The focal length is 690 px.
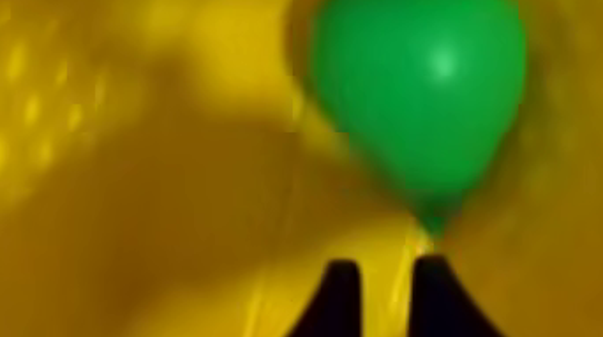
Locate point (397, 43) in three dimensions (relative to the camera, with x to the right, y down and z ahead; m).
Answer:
(0.028, -0.037, 0.198)

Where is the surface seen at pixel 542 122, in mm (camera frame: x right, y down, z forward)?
(77, -14, 210)

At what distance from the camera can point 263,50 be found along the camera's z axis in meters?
0.251

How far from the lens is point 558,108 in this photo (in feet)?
0.666

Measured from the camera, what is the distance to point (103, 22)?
9.32 inches

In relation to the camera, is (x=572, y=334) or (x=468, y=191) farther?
(x=468, y=191)

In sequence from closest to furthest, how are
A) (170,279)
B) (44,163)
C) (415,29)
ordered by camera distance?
(415,29), (44,163), (170,279)

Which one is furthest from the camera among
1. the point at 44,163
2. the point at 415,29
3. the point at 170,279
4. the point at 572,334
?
the point at 170,279

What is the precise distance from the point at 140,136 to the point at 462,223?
0.123 m

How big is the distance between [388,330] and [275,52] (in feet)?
0.364

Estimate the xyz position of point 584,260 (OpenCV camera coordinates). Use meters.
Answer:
(0.079, 0.027, 0.178)

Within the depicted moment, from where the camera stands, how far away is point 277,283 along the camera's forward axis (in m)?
0.249

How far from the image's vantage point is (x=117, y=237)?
0.826 feet

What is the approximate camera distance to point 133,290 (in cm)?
25.2

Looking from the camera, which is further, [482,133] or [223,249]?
[223,249]

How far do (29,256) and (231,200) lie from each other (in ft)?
0.253

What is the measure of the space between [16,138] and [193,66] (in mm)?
74

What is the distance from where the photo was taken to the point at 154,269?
0.826 feet

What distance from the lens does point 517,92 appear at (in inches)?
8.25

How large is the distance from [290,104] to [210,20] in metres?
0.044

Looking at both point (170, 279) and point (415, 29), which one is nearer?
point (415, 29)

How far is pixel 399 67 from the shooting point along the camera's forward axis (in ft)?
0.652
